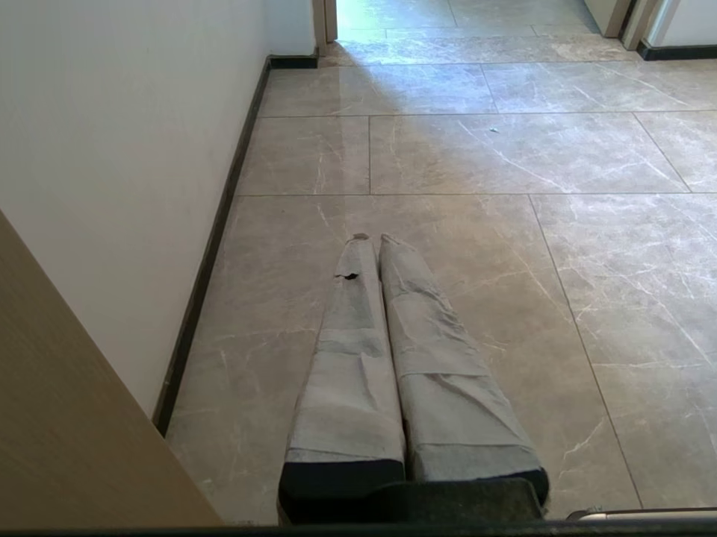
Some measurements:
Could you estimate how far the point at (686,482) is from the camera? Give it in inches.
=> 30.1 inches.
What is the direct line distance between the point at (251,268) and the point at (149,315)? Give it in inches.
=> 12.8 inches.
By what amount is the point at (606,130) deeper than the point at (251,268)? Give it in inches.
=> 15.4 inches.
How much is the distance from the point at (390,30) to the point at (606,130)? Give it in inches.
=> 39.6 inches.
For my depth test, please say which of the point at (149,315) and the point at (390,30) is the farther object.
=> The point at (390,30).
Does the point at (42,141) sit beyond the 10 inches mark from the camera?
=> Yep.
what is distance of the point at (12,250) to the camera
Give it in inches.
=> 10.1 inches.
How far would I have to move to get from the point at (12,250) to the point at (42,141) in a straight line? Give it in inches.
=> 13.1 inches.
